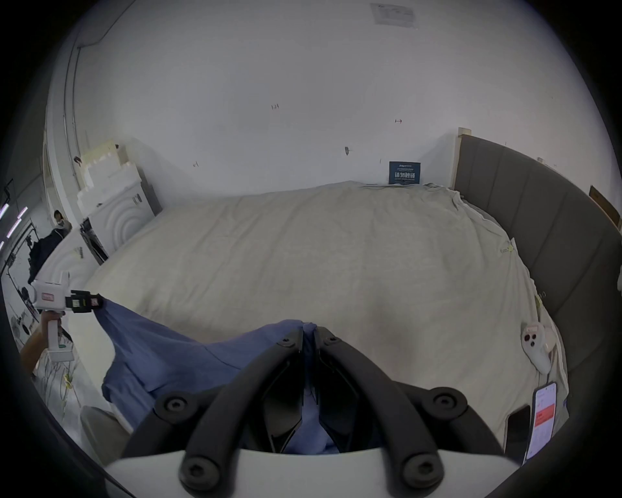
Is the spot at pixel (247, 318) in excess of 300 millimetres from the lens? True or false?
True
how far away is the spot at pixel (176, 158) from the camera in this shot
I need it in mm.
985 millimetres
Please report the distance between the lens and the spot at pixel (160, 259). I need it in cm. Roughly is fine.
60 centimetres
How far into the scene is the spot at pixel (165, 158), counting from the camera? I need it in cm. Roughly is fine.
99 centimetres
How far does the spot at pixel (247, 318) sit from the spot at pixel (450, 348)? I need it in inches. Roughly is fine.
16 inches
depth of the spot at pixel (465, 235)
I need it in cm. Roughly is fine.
44 centimetres
